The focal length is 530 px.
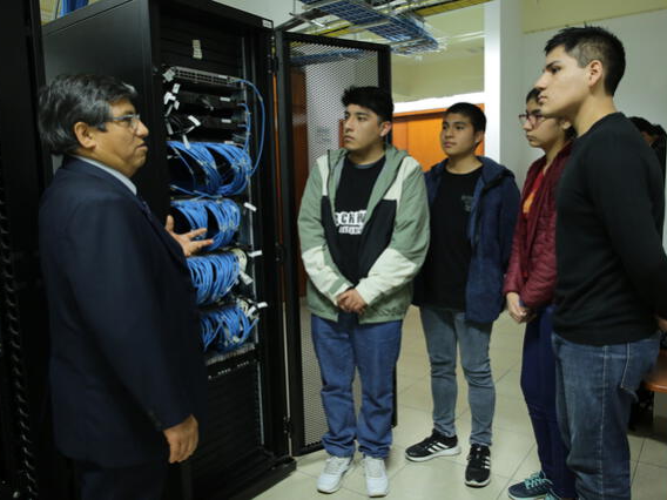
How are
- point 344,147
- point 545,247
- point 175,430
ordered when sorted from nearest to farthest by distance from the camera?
point 175,430, point 545,247, point 344,147

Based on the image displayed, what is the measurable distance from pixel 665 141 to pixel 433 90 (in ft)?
20.4

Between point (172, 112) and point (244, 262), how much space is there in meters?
0.62

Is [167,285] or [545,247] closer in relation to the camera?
[167,285]

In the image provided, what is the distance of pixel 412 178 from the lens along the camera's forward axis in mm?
2141

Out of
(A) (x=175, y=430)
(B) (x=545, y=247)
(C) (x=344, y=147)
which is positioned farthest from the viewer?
(C) (x=344, y=147)

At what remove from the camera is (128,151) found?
1.34m

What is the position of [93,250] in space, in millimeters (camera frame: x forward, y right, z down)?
(1158, -518, 1)

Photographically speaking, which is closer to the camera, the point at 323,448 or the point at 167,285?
the point at 167,285

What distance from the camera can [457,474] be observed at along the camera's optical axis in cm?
232

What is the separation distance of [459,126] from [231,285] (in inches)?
45.3

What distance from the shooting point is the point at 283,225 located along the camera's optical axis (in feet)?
7.63

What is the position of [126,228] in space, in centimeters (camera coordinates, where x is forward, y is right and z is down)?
(119, -46, -5)

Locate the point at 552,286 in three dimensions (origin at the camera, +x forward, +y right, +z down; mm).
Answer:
(1823, 751, 127)

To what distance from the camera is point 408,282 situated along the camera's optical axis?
2.13m

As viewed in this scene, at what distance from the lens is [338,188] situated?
222cm

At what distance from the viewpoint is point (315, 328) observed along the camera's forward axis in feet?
7.40

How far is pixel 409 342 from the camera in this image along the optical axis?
14.3 ft

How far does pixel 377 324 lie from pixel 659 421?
164 cm

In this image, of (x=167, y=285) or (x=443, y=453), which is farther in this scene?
(x=443, y=453)

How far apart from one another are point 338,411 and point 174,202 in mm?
1085

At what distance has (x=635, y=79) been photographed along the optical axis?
4.90m

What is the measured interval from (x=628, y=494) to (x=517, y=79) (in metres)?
4.63
